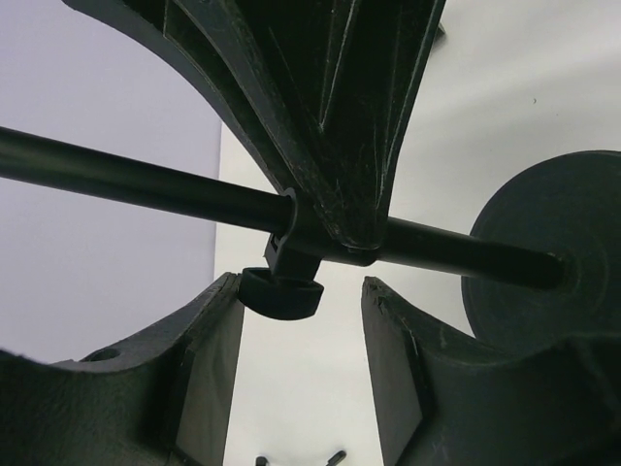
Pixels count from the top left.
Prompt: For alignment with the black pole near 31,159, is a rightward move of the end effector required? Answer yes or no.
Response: No

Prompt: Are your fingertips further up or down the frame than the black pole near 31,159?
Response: Down

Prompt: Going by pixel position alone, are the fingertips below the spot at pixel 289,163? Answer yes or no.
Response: Yes

